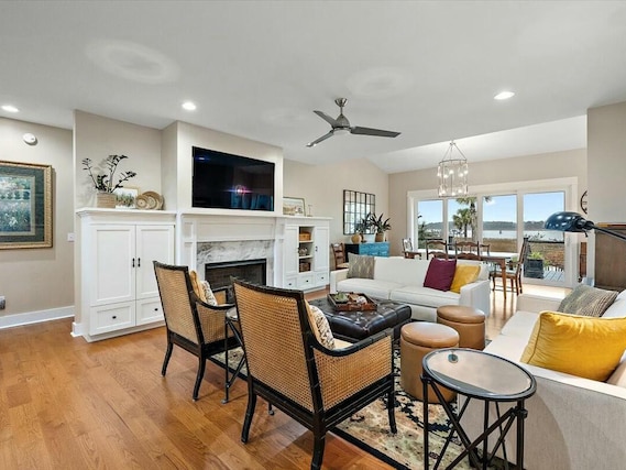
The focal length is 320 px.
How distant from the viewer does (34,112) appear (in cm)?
382

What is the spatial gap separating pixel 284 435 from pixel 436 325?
136 cm

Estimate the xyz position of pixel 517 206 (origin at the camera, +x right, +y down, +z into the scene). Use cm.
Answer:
(455, -64, 697)

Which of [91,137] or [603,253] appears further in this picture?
[91,137]

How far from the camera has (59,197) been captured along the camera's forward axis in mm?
4377

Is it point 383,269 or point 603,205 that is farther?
point 383,269

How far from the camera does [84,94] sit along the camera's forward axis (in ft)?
10.9

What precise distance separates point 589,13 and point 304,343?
2740 millimetres

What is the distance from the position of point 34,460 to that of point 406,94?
3982 mm

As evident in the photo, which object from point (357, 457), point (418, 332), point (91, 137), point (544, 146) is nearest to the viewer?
point (357, 457)

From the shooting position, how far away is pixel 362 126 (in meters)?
4.28

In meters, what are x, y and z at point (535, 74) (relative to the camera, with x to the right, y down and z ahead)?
(2.00, -1.45, 2.82)

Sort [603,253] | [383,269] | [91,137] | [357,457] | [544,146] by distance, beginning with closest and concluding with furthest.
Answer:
[357,457] → [603,253] → [91,137] → [383,269] → [544,146]

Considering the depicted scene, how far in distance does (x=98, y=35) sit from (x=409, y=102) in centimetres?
289

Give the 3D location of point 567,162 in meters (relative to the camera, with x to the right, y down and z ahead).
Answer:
(5.16, -1.47, 6.34)

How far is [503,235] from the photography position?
23.6 feet

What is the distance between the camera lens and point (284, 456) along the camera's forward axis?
1.76 meters

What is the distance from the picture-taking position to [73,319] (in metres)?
4.36

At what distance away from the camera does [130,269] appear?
3.82 metres

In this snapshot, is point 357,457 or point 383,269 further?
point 383,269

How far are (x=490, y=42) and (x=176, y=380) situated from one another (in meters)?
3.63

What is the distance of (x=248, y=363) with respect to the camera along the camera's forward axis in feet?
6.25

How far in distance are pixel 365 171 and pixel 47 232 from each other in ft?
21.7
